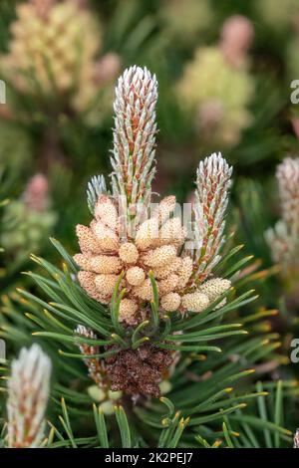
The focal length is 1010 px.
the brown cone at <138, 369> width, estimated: 2.4 cm.
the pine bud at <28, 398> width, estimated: 1.3 cm.
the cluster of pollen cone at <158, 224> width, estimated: 5.2 cm.
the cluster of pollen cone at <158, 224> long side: 8.8 cm.
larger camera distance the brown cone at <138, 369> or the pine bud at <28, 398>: The brown cone.
